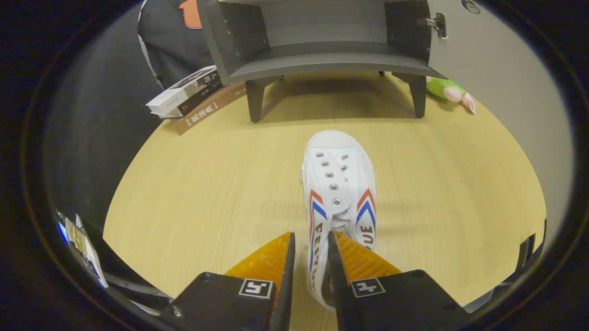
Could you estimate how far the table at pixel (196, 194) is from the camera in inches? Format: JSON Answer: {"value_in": 9.8}
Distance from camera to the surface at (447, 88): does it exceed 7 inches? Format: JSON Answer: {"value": true}
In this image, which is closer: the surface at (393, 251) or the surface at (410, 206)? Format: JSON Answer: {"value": "surface at (393, 251)"}
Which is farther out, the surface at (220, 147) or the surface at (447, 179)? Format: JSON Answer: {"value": "surface at (220, 147)"}
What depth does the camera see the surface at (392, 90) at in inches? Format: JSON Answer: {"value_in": 14.3}
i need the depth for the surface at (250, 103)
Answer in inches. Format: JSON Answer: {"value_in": 12.1}
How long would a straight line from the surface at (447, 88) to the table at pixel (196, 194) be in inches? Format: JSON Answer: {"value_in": 21.6}
